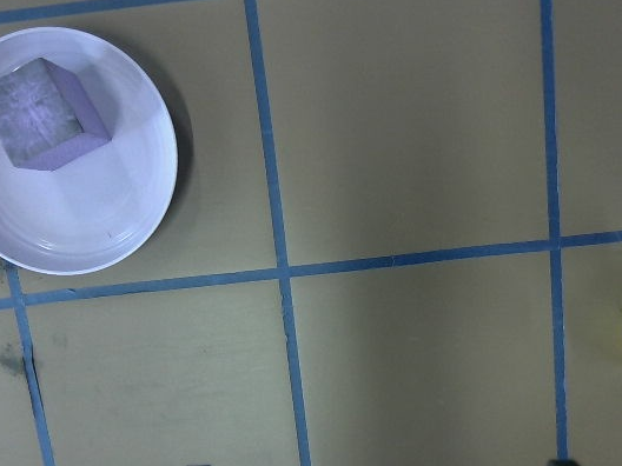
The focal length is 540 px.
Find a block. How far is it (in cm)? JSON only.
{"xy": [48, 122], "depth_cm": 40.6}
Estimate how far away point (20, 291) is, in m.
0.49
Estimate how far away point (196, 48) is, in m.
0.46
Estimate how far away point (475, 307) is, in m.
0.49
